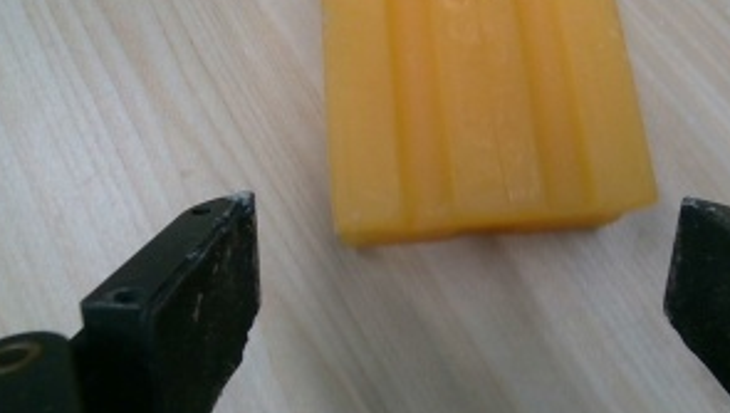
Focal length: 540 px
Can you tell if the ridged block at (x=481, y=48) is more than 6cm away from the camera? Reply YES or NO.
YES.

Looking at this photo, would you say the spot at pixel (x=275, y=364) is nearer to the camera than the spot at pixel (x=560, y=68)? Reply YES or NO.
NO.

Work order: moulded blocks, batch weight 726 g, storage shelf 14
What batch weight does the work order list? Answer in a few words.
726 g

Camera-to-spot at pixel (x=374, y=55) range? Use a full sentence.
The distance from the camera to the spot at pixel (x=374, y=55) is 12.1cm.

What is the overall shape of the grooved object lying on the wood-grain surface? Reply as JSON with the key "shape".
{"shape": "rectangular block"}

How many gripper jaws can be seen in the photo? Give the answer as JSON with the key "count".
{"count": 2}

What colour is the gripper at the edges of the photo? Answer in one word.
Black

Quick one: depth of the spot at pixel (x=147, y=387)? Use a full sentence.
As far as I can tell, the spot at pixel (x=147, y=387) is 6.7cm from the camera.

